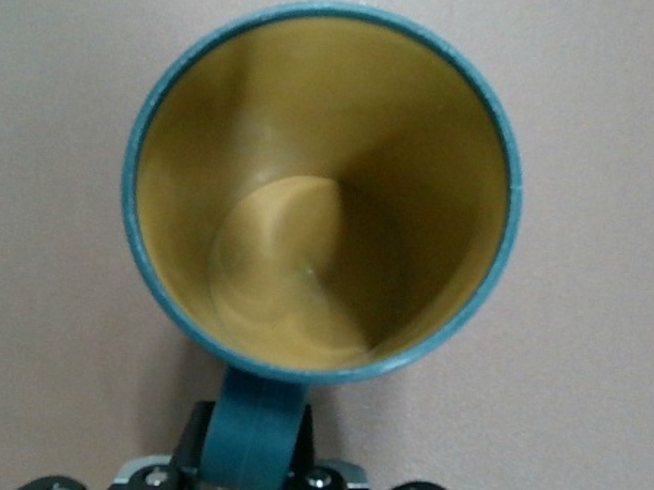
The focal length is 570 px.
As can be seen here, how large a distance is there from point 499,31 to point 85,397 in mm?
215

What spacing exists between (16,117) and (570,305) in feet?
0.73

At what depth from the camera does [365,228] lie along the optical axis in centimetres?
20.5

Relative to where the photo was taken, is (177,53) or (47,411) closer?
(47,411)

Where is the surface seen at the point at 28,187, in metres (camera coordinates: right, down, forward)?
(-0.113, -0.022, 0.207)

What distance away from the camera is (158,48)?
0.739 feet

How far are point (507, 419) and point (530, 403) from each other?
0.01 meters

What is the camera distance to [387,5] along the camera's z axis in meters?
0.24

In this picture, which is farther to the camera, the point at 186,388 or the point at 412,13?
the point at 412,13

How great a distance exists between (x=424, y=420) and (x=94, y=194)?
145 millimetres

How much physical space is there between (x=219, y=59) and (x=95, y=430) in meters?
0.13

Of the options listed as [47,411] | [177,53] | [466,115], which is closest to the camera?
[466,115]

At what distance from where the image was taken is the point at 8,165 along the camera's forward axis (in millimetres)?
208

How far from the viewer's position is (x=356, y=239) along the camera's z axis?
0.668 ft

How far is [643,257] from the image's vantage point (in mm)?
216

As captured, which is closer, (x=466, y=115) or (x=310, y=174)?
(x=466, y=115)

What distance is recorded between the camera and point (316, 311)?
196 mm

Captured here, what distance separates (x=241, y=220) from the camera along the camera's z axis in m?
0.20

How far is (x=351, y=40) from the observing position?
13.1cm

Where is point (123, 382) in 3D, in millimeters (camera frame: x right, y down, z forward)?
(-71, 48, 192)

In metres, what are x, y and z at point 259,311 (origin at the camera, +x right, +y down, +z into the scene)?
(-0.023, 0.023, 0.193)

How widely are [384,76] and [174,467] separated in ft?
0.34

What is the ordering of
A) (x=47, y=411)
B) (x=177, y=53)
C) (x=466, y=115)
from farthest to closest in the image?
(x=177, y=53) → (x=47, y=411) → (x=466, y=115)
